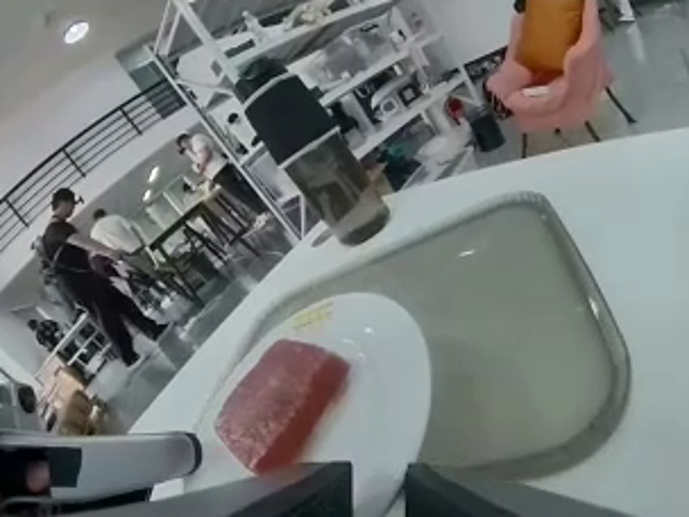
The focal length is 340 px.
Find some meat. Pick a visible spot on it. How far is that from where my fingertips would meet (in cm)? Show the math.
Where the fingertips would meet: at (362, 457), depth ≈ 10.7 cm
Meat: at (282, 402), depth ≈ 13.8 cm
Ahead = object depth - fingertip depth = 13.8 - 10.7 = 3.1 cm
Right of the fingertips ≈ -3.6 cm
Down from the fingertips ≈ -0.8 cm
Distance = sqrt(ahead^2 + right^2 + down^2) = sqrt(3.1^2 + (-3.6)^2 + (-0.8)^2) = 4.8 cm
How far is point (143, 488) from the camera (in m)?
0.14
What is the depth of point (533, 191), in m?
0.30
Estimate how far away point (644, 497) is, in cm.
10.4
